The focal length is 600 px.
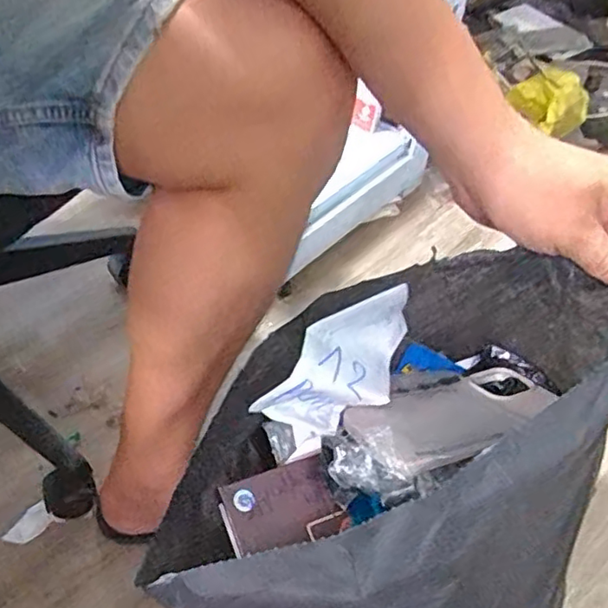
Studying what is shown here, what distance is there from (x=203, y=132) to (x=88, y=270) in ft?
1.985

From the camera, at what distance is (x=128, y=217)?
1063 mm

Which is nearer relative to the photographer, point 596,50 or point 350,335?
point 350,335

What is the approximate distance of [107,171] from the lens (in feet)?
1.396

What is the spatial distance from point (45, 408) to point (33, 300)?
20.7 centimetres

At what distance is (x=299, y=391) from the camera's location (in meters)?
0.404

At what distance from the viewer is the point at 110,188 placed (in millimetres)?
440

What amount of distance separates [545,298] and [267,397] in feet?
0.717

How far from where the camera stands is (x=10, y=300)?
3.005ft

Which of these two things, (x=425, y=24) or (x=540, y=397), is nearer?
(x=425, y=24)

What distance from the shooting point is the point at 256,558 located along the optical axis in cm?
35.5

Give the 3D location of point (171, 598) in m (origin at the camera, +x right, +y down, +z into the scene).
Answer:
(-0.086, 0.190, 0.353)

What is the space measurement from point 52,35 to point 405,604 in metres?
0.407

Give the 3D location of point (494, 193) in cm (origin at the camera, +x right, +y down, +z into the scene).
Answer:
(11.5, -6.2, 40.0)

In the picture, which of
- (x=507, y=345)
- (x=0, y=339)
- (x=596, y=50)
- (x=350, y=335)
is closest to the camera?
(x=350, y=335)

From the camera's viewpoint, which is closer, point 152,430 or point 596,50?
point 152,430

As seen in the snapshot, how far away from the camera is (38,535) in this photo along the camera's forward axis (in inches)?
25.30

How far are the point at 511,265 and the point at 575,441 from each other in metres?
0.135

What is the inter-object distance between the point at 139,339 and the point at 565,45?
1.257m

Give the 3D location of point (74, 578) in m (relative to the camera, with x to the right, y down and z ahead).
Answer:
(-0.262, 0.312, 0.623)

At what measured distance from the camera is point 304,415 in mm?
441

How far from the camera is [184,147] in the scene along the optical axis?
0.418 m

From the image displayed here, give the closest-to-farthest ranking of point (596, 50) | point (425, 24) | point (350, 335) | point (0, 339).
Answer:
point (425, 24)
point (350, 335)
point (0, 339)
point (596, 50)
